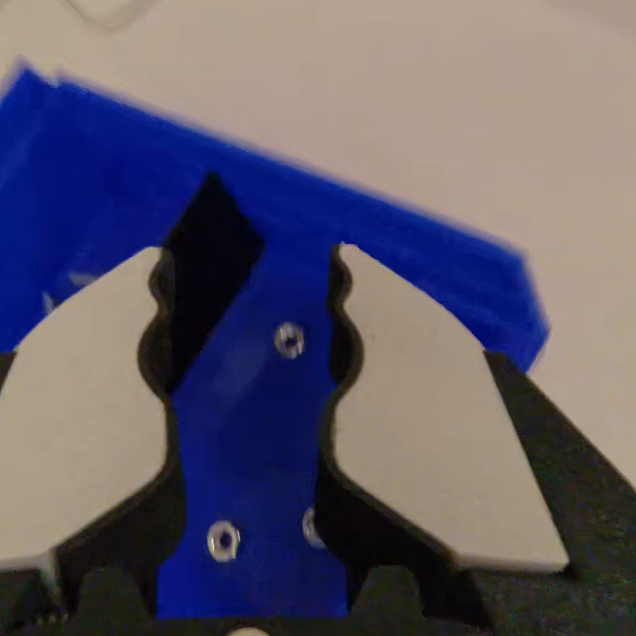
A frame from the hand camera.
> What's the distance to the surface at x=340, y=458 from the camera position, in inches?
3 in
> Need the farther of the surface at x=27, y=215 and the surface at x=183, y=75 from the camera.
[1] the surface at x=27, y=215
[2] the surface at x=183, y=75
2
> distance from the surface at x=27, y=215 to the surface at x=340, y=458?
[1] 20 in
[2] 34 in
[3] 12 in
3
